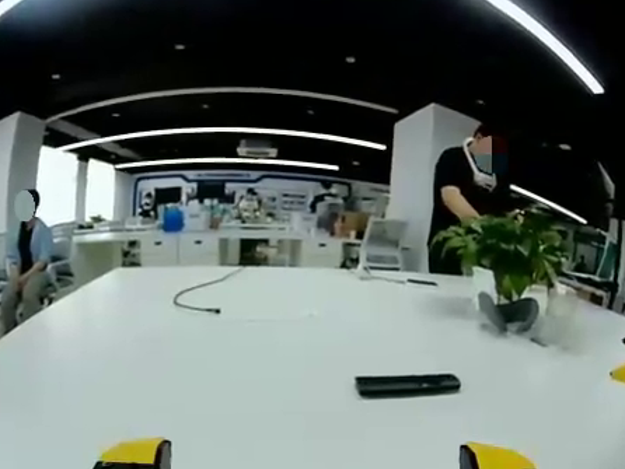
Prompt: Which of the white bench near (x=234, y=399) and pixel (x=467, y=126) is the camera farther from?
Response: That would be pixel (x=467, y=126).

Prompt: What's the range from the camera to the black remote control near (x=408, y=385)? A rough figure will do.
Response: About 0.3 m from the camera.

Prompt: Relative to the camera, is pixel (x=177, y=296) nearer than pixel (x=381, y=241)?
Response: Yes.

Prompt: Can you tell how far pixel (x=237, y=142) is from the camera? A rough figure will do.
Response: 5.2 m or so.

